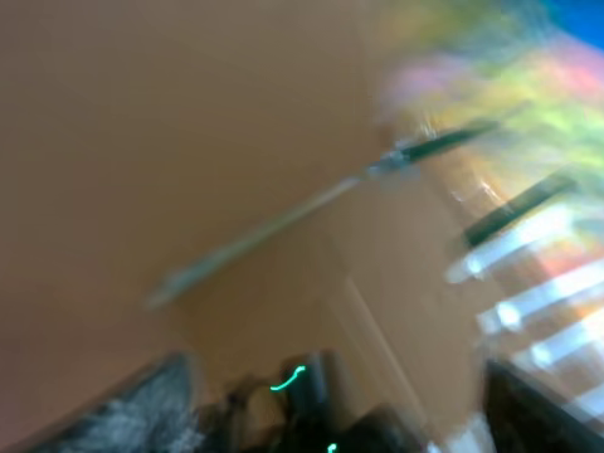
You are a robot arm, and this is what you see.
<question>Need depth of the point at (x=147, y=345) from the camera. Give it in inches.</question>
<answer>About 36 inches</answer>
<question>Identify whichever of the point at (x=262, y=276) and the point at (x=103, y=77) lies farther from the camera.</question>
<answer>The point at (x=262, y=276)</answer>
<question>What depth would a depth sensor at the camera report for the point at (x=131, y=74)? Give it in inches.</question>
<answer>About 22 inches</answer>
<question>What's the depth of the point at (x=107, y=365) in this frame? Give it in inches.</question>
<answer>About 30 inches</answer>
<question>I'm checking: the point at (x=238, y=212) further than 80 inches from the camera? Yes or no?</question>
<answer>No</answer>
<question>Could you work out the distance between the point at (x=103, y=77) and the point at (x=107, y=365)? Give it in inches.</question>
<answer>About 20 inches</answer>
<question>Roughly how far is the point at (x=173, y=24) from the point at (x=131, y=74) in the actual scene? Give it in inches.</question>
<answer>About 4 inches</answer>
